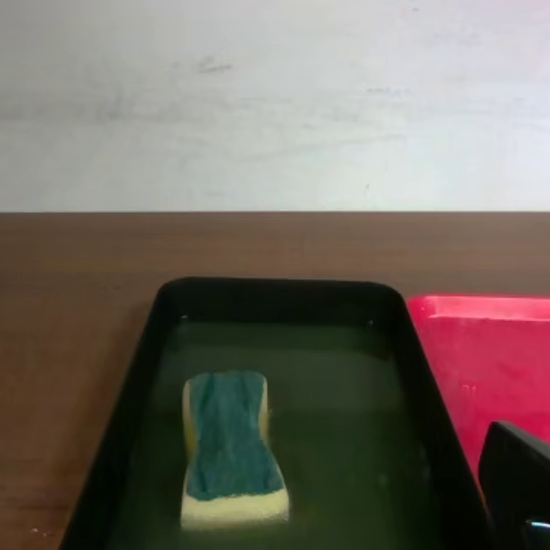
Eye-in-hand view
up/down move to align with the sponge near (236, 495) (tool frame) - 13 cm down
gripper lateral delta to the black tray near (362, 434) - 8 cm to the right
the sponge near (236, 495) distance along gripper axis - 10 cm
